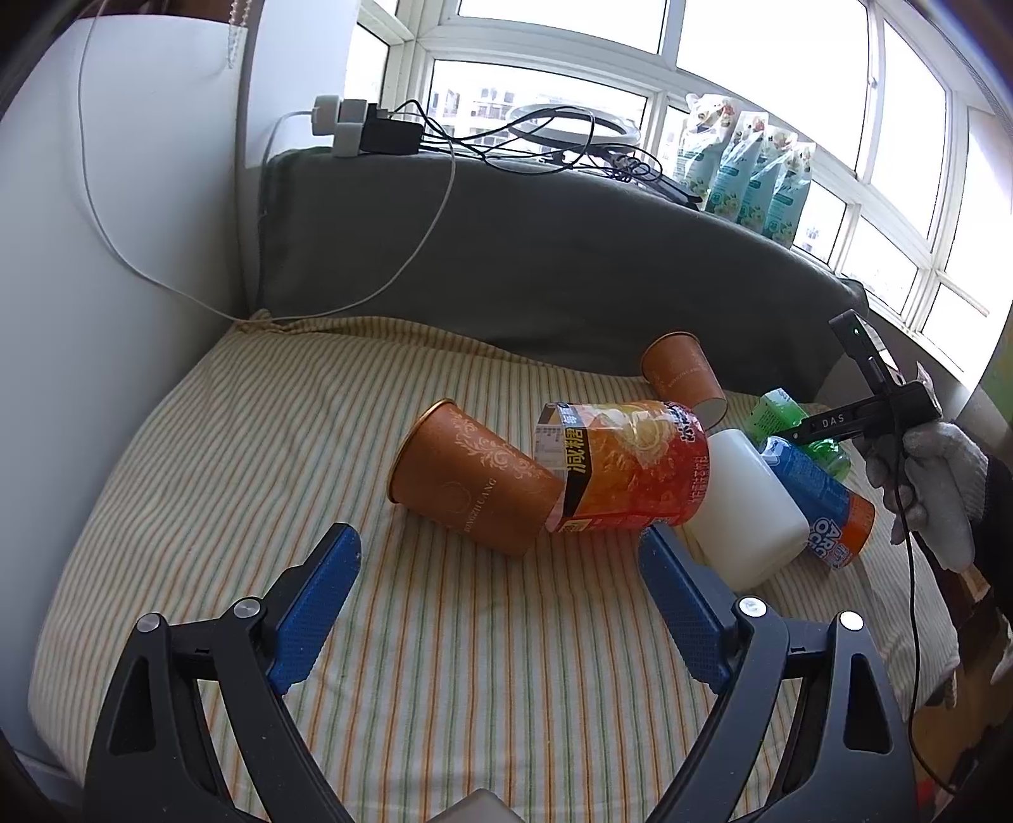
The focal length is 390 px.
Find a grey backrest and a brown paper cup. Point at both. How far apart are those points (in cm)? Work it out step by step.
Grey backrest: at (571, 270), depth ~ 38.5 cm
Brown paper cup: at (455, 473), depth ~ 19.6 cm
Offset in the image plane ~ 21.0 cm
Depth offset = 38.5 - 19.6 = 18.9 cm
Distance = sqrt(offset in the image plane**2 + depth offset**2) = sqrt(21.0**2 + 18.9**2) = 28.3 cm
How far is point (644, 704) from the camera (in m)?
0.153
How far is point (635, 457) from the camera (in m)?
0.200
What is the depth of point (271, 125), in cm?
32.5
